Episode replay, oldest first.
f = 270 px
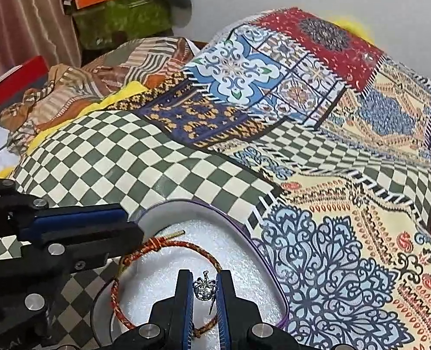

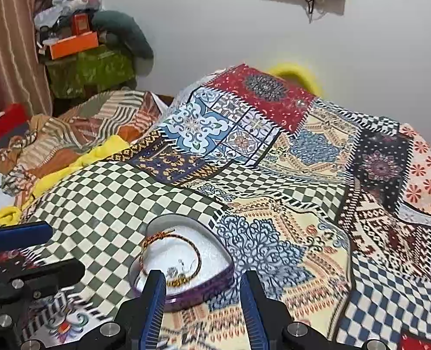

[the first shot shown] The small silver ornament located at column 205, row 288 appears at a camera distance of 133 mm.
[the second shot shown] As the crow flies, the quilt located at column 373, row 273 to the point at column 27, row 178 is 853 mm.
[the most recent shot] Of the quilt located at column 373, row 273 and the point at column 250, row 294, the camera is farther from the quilt located at column 373, row 273.
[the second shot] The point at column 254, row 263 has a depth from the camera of 275 mm.
